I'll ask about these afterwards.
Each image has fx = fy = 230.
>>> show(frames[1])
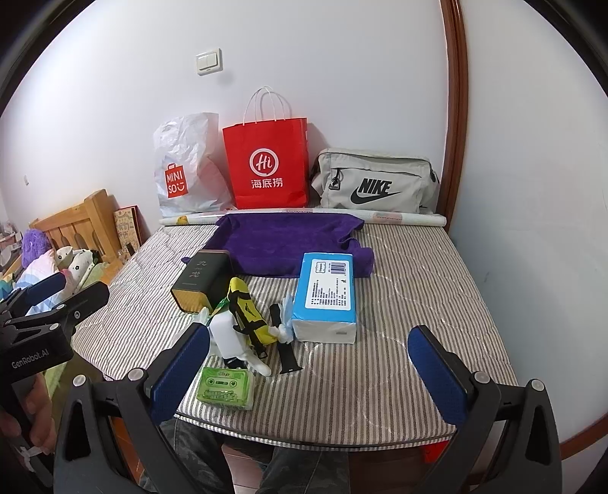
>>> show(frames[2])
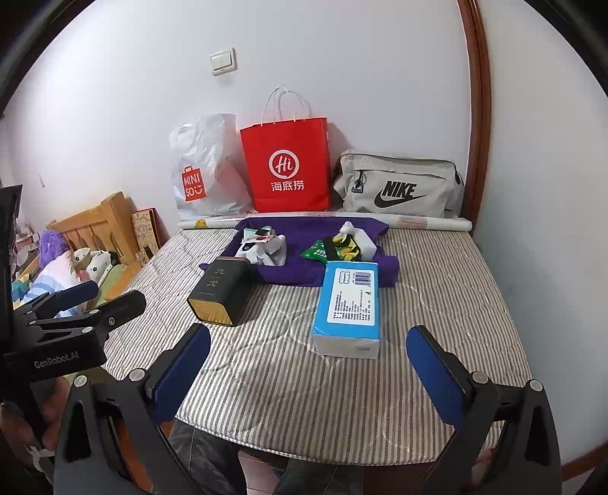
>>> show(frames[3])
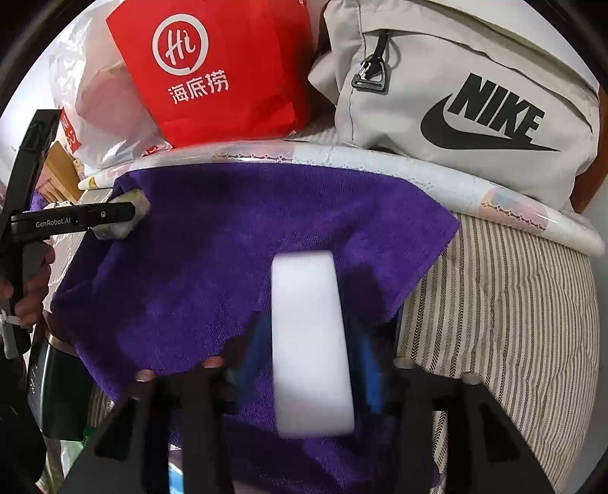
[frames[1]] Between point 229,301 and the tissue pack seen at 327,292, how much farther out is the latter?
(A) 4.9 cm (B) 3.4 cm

(A)

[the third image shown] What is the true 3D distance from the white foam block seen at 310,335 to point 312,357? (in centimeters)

1.0 cm

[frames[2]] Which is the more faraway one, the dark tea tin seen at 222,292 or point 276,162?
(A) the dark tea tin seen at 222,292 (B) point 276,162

(B)

